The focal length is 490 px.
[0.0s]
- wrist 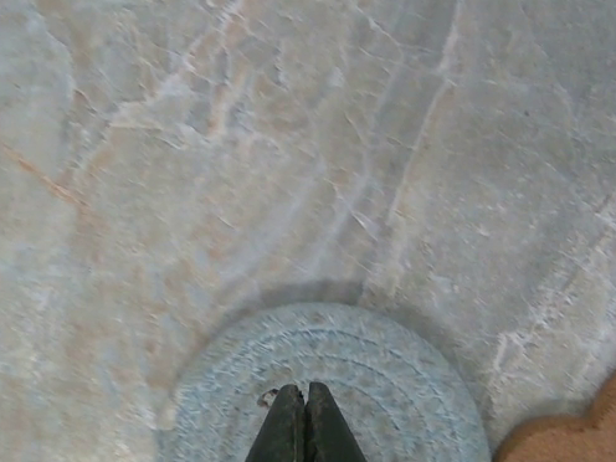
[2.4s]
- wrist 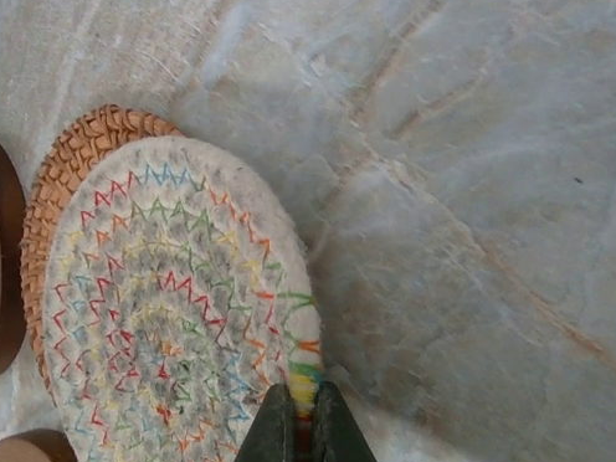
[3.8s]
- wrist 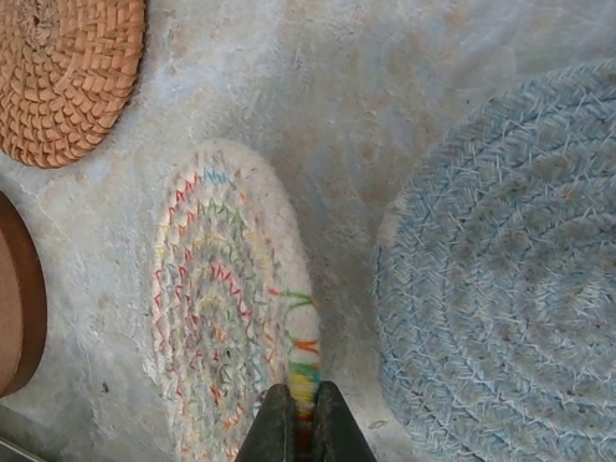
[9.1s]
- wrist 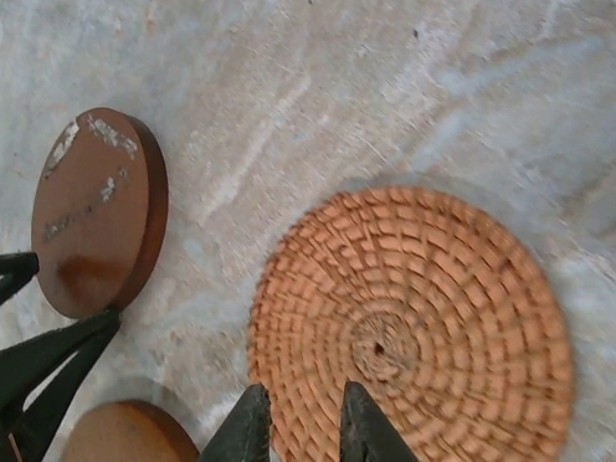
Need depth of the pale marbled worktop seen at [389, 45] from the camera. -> approx. 16.8 centimetres
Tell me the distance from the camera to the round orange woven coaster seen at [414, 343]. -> approx. 14.7 centimetres
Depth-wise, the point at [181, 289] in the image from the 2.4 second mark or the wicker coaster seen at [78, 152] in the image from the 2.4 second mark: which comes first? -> the point at [181, 289] in the image from the 2.4 second mark
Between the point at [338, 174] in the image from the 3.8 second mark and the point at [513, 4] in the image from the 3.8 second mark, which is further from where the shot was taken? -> the point at [338, 174] in the image from the 3.8 second mark
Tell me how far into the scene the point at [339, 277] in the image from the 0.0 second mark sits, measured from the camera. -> approx. 15.2 centimetres
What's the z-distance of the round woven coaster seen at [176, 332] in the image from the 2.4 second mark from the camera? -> approx. 11.4 centimetres
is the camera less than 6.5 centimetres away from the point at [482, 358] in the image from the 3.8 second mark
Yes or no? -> no
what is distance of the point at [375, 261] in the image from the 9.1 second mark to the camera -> approx. 15.6 centimetres
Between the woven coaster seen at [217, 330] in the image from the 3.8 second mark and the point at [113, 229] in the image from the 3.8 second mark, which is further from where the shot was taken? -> the point at [113, 229] in the image from the 3.8 second mark
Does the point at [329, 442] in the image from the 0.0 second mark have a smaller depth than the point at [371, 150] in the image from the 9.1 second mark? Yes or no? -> yes
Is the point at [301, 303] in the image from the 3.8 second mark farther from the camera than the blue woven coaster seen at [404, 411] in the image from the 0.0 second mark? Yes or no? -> no
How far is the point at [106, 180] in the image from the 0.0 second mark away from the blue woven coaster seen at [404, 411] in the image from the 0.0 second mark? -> approx. 11.9 centimetres
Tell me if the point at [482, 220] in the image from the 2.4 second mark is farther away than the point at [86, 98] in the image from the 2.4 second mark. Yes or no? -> no
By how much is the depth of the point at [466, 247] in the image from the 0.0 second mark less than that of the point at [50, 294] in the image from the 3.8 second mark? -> 5.5 centimetres
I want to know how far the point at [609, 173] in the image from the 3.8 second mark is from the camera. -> approx. 10.4 centimetres
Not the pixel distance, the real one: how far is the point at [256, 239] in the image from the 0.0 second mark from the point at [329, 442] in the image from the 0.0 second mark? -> approx. 9.1 centimetres
